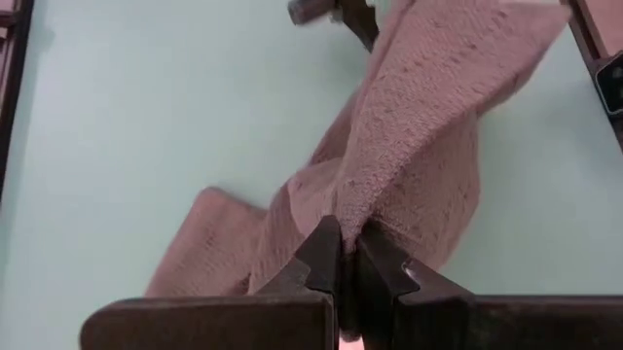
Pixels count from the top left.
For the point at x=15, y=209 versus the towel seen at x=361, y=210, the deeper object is the point at x=15, y=209.
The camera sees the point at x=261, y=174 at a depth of 37.3cm.
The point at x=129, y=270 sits 38.2cm from the camera.
